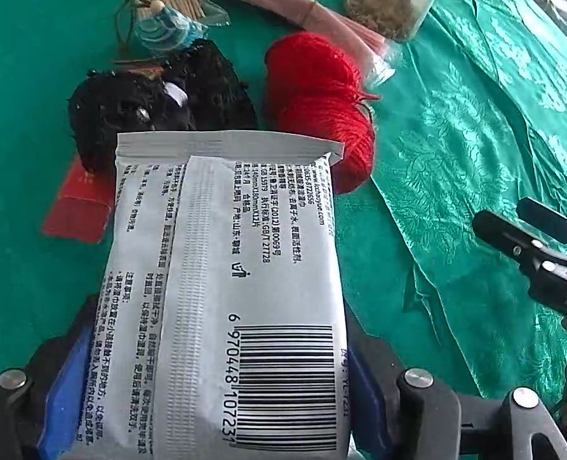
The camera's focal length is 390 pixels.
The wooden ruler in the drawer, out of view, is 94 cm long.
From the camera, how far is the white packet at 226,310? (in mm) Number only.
95
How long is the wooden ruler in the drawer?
94 cm
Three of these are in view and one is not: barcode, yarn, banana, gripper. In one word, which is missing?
Banana
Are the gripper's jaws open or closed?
Open, jaws wide apart
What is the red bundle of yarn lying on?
A green patterned cloth
